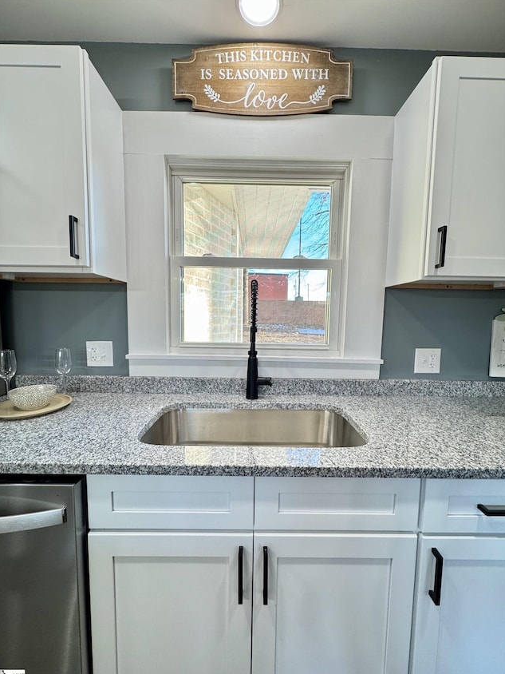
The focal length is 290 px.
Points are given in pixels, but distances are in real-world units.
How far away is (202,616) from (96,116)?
1.68 m

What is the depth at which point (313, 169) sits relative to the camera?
132 centimetres

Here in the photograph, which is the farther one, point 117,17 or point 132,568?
point 117,17

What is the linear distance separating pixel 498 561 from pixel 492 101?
148 centimetres

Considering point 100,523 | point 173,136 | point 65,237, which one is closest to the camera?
point 100,523

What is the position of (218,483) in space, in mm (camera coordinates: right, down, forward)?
(-94, 405, 789)

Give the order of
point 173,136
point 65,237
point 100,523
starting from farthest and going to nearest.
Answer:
point 173,136, point 65,237, point 100,523

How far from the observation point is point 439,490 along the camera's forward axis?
31.0 inches

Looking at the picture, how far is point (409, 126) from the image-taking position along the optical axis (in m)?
1.16

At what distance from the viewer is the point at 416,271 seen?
3.65 ft

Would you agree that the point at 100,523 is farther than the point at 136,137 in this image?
No

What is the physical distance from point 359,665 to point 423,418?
782 millimetres

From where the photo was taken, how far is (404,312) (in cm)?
136

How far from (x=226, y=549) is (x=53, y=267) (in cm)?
111

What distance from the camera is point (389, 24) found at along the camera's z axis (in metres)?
1.15

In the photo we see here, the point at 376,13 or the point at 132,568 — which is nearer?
the point at 132,568

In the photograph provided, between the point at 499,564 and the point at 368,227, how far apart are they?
1.25 meters

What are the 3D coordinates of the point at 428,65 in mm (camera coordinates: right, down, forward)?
(786, -1210, 1280)

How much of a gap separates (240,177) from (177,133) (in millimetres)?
322

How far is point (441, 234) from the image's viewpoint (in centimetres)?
104

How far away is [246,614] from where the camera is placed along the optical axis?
813 mm

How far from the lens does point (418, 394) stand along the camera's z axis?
1.38m

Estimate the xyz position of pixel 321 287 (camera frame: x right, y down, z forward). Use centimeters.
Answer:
(34, -24, 141)
